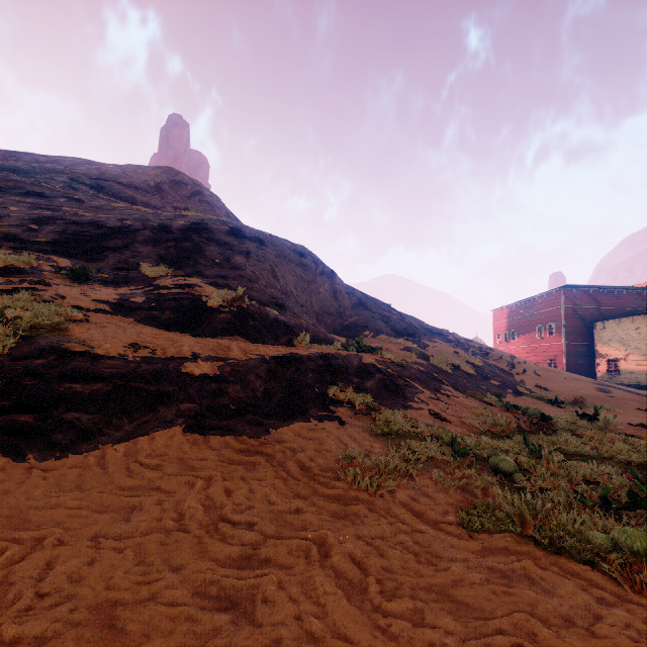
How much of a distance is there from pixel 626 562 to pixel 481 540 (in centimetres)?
101

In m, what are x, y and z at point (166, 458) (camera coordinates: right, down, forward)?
(-1.78, 1.52, 3.65)

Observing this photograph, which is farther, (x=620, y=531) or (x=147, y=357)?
(x=147, y=357)

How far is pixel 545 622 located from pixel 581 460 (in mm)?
4851

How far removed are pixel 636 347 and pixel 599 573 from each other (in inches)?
1445

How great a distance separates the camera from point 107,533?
2373 mm

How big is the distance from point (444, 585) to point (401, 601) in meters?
0.41

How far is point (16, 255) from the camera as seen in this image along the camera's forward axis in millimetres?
8898

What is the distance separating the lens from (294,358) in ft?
23.4

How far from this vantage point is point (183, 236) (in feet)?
47.3

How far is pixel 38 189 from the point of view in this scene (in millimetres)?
17281

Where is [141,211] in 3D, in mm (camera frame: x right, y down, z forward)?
(-9924, -6075, 17594)

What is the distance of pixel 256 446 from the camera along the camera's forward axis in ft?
14.3

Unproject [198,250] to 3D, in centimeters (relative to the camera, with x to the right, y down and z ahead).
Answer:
(-539, -316, 1397)

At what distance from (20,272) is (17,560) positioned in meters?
8.40

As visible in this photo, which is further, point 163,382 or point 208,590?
point 163,382

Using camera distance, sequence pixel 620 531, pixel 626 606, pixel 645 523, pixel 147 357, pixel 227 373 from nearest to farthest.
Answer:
pixel 626 606 → pixel 620 531 → pixel 645 523 → pixel 147 357 → pixel 227 373

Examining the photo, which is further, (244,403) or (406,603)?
(244,403)

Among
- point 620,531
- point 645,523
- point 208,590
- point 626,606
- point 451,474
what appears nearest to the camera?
point 208,590

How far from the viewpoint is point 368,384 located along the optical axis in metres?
7.82

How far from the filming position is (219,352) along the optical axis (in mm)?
6309

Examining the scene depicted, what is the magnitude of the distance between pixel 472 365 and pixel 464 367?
209 centimetres

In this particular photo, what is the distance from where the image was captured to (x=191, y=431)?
427 centimetres
